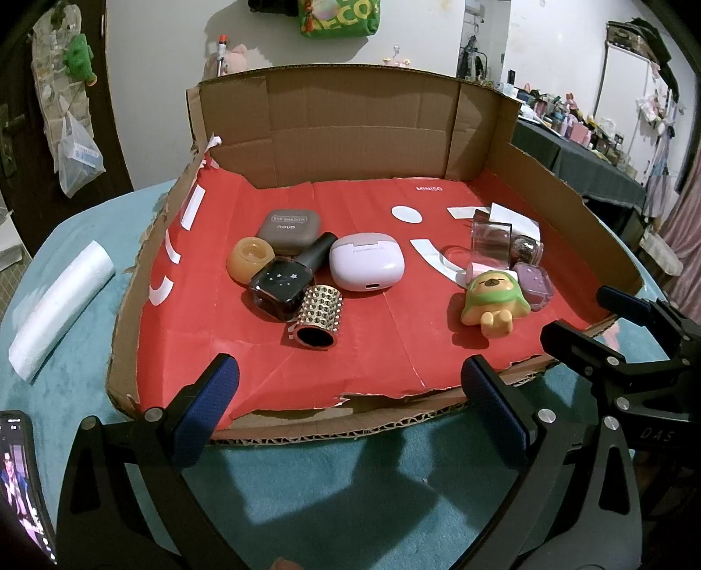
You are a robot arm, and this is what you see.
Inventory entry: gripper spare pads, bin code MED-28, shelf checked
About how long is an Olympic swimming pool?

50 metres

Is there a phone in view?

Yes, part of a phone with its screen lit is at the lower left.

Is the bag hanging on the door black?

No, it's white.

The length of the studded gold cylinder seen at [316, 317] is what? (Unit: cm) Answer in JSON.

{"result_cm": 3.9}

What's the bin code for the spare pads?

The bin code for the gripper spare pads is MED-28.

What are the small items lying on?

They are lying on a red sheet inside an open cardboard box.

